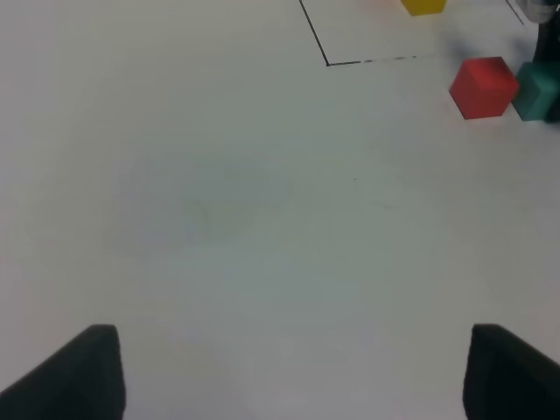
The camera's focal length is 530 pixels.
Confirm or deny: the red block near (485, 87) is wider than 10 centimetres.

No.

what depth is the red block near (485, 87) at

45.5 centimetres.

